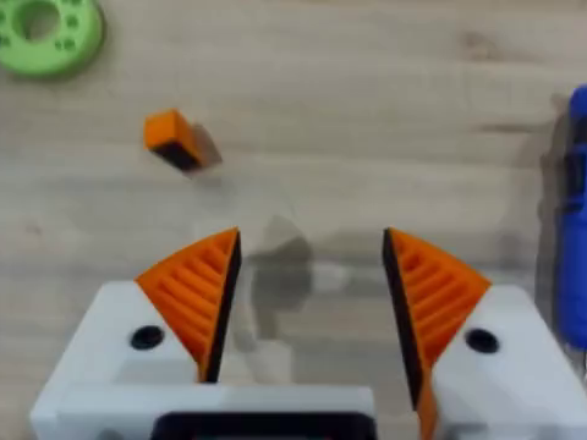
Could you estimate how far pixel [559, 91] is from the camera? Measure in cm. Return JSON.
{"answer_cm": 36.2}
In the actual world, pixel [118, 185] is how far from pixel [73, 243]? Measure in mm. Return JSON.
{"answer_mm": 57}
